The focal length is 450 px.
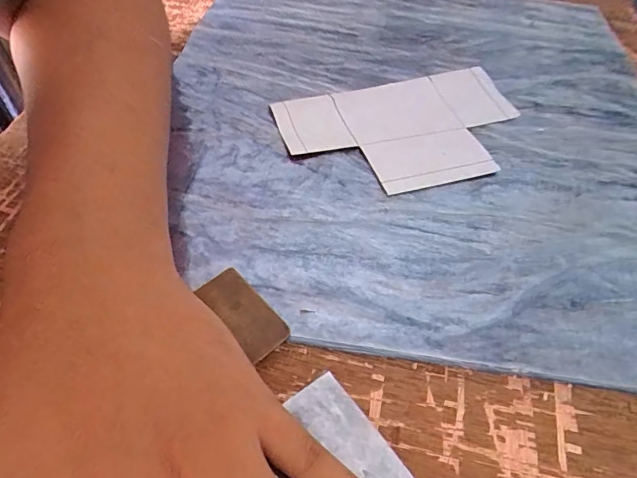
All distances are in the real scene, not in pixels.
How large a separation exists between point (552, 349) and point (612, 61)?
0.316 metres

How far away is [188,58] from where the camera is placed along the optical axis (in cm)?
35.4

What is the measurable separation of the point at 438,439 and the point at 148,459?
11.6 cm

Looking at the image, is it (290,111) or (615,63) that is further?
(615,63)

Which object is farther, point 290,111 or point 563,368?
point 290,111

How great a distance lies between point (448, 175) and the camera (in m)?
0.283

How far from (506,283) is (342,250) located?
0.087 metres

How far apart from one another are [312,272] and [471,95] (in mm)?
198

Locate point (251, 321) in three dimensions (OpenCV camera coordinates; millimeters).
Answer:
(-31, 38, 208)

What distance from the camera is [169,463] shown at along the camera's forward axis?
0.141 m

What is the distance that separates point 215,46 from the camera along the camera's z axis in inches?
14.64

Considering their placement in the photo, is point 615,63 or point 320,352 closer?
point 320,352

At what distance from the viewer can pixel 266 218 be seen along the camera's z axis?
0.827 ft

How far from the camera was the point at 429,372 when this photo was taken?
20.7 cm

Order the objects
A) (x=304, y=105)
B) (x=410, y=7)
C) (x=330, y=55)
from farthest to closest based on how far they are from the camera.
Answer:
(x=410, y=7) > (x=330, y=55) > (x=304, y=105)

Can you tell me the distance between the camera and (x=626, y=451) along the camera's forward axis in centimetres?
19.2

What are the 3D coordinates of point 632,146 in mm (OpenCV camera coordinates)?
(225, -66, 320)

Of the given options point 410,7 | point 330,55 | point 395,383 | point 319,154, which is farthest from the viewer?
point 410,7

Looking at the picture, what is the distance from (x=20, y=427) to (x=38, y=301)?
39 mm

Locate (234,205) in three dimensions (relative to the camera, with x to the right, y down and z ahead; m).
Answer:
(-0.048, -0.019, 0.255)

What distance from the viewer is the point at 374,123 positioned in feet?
1.006

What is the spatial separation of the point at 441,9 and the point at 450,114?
0.186 metres

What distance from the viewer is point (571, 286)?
0.236 m
